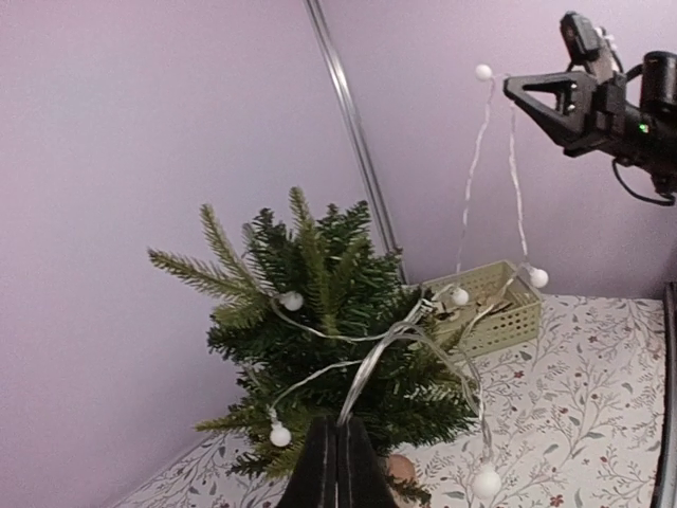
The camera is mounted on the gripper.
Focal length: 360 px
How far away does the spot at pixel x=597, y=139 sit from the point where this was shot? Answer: 9.5 in
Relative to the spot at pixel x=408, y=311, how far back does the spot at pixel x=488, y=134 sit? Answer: 16.7 in
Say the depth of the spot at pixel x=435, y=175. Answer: 33.9 in
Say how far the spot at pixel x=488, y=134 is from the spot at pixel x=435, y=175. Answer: 7.0 in
